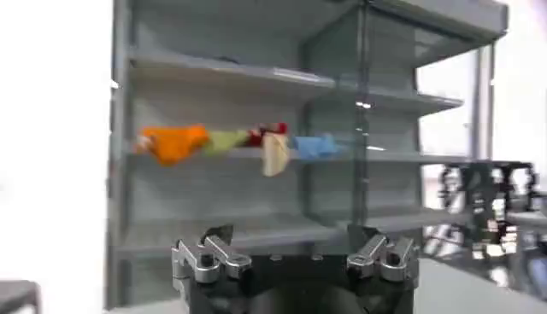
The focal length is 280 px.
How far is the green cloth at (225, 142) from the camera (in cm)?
103.4
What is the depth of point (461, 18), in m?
1.38
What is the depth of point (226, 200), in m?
1.46
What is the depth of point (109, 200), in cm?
85.1
